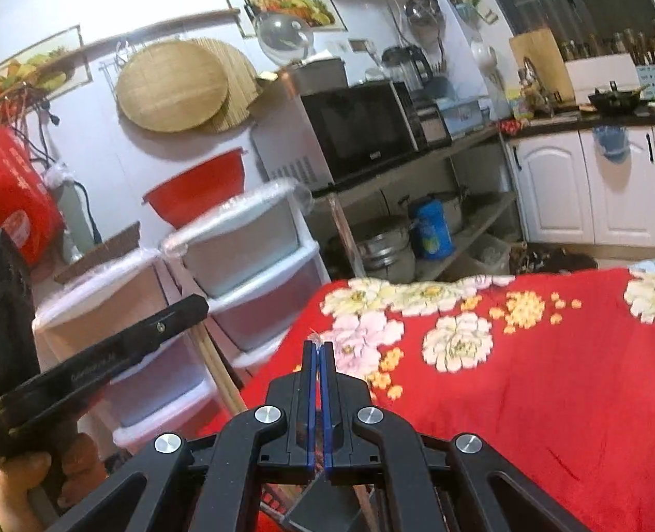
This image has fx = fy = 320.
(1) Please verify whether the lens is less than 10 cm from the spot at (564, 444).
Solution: No
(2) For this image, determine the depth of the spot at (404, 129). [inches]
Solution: That's 38.3 in.
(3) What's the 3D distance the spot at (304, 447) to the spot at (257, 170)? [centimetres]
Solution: About 108.5 cm.
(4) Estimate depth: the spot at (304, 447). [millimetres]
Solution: Roughly 69 mm.
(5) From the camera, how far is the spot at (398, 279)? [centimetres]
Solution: The spot at (398, 279) sits about 91.8 cm away.
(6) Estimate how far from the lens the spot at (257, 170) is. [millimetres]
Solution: Around 1058 mm.
